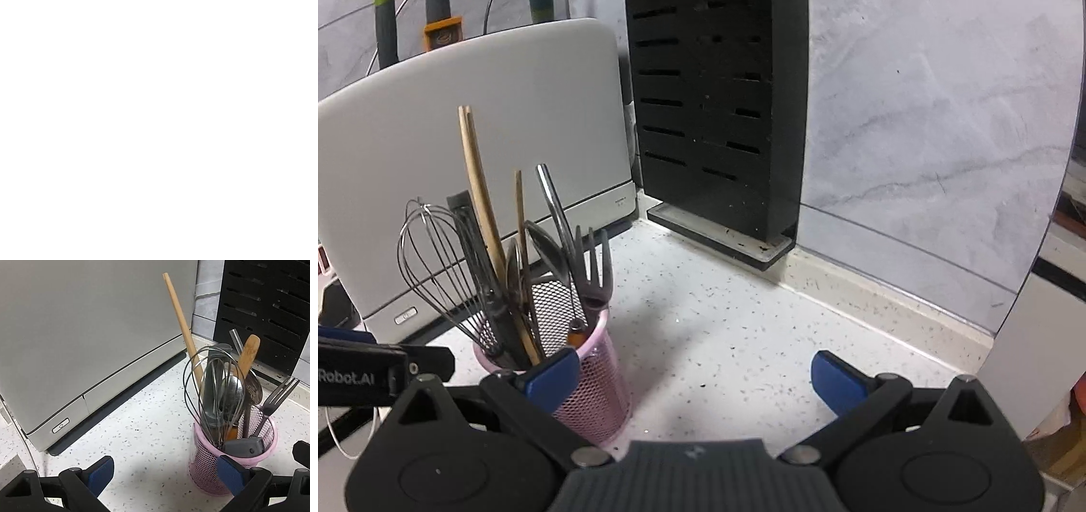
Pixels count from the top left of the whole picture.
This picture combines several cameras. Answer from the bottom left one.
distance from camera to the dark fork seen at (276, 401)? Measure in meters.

The range from the camera to the dark fork seen at (276, 401) is 0.184 meters.

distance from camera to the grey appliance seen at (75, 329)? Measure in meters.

The range from the camera to the grey appliance seen at (75, 329) is 0.219 meters.

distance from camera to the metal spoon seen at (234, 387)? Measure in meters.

The range from the camera to the metal spoon seen at (234, 387) is 0.173 meters.

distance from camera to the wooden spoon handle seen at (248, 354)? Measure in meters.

The range from the camera to the wooden spoon handle seen at (248, 354) is 0.166 meters.

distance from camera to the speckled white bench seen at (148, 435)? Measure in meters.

The range from the camera to the speckled white bench seen at (148, 435) is 0.299 meters.

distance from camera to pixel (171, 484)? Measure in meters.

The range from the camera to pixel (171, 484) is 0.239 meters.

